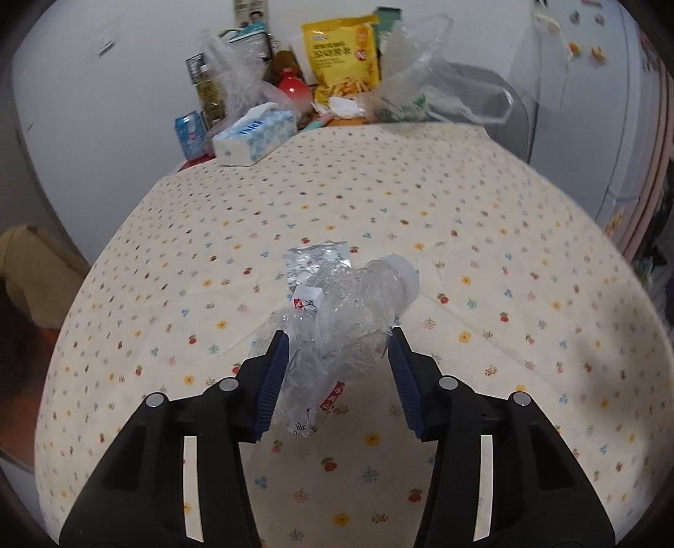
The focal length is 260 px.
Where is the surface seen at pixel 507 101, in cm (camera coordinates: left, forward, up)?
(-29.1, 29.8, 28.8)

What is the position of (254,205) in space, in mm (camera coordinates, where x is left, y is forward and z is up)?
(94, 281, 74)

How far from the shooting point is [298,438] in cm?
11.4

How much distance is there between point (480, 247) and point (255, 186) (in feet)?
0.894

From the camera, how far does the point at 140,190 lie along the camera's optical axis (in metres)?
0.861

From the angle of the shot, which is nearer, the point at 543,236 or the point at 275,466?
the point at 275,466

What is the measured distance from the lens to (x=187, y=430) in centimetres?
6.0

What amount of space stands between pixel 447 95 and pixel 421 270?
1.077ft

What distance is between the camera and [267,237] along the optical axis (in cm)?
23.2

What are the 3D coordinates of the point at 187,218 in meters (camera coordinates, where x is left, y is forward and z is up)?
(0.190, 0.286, 0.067)

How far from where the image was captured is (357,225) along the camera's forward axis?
8.96 inches

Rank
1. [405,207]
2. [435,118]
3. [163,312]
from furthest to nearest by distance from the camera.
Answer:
[435,118] > [405,207] > [163,312]

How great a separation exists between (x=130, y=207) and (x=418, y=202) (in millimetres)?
1251

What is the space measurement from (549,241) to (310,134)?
0.406m

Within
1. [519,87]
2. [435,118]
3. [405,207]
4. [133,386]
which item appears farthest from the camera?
[519,87]

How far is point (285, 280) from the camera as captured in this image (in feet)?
0.629

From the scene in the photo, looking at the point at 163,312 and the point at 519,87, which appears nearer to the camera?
the point at 163,312

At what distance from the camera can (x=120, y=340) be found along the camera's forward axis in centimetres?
16.4

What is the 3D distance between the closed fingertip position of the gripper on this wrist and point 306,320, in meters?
0.020

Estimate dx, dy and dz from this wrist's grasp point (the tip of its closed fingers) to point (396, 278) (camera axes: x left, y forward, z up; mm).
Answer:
(-32, 3, 31)

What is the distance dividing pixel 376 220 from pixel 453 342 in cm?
13.0

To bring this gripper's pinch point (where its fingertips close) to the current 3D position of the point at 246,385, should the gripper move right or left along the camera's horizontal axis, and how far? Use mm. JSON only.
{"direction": "left", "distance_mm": 30}

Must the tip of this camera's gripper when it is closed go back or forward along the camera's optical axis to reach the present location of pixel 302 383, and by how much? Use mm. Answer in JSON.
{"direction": "back", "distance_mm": 20}

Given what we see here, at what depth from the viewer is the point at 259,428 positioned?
65 millimetres

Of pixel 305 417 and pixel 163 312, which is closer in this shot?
pixel 305 417

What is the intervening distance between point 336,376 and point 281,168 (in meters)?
0.314

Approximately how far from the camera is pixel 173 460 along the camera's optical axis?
0.047 metres
